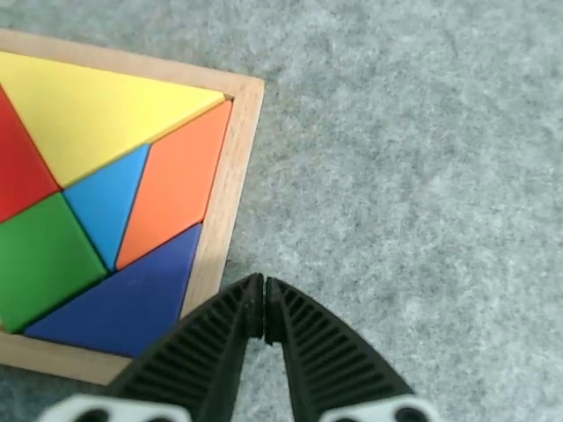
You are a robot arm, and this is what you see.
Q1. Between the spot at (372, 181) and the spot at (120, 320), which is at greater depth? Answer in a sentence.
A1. Out of the spot at (372, 181) and the spot at (120, 320), the one further from the camera is the spot at (372, 181).

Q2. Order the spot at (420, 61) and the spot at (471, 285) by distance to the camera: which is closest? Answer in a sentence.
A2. Between the spot at (420, 61) and the spot at (471, 285), the one closer to the camera is the spot at (471, 285).

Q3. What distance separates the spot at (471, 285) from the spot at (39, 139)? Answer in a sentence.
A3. The vector from the spot at (471, 285) to the spot at (39, 139) has a length of 0.168 m.

